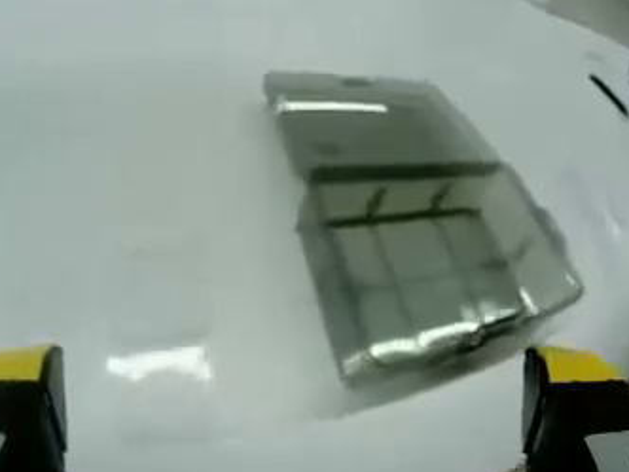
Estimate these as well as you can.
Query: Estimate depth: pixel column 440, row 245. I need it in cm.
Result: about 27.7 centimetres
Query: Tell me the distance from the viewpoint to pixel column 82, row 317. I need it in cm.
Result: about 18.8 centimetres
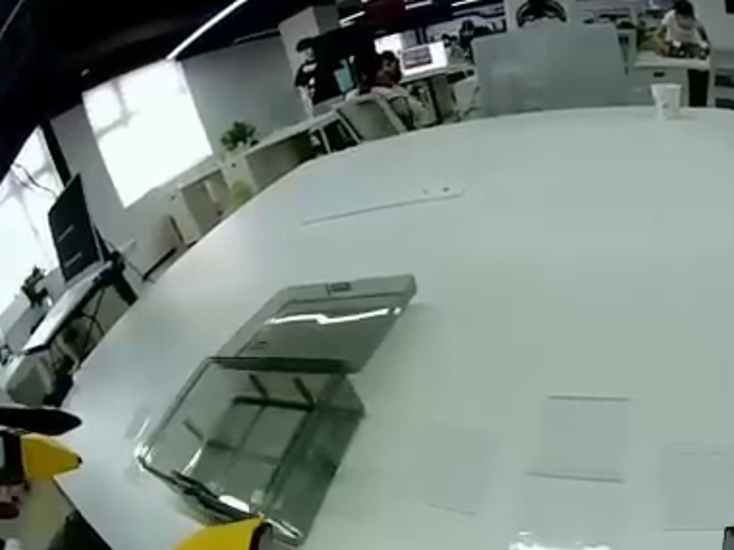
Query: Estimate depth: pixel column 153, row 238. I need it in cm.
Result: about 452.3 centimetres
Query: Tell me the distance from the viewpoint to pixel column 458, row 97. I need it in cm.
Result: about 274.9 centimetres
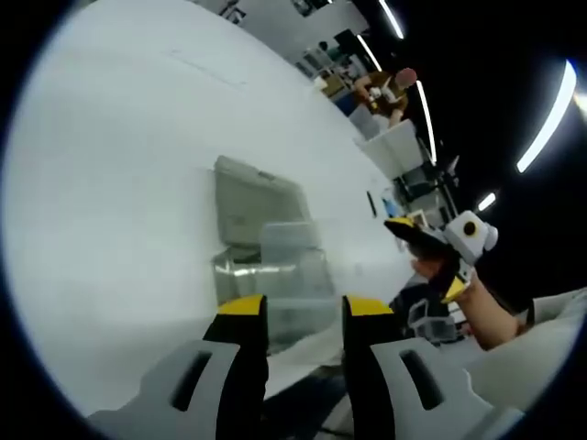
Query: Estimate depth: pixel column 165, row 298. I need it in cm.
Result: about 14.0 centimetres
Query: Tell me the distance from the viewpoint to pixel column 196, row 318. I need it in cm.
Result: about 15.6 centimetres
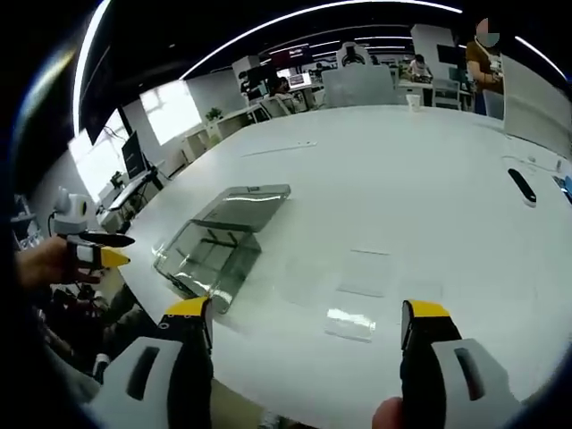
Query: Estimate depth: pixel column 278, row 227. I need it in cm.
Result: about 30.2 centimetres
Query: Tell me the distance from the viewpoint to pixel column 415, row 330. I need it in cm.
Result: about 6.7 centimetres
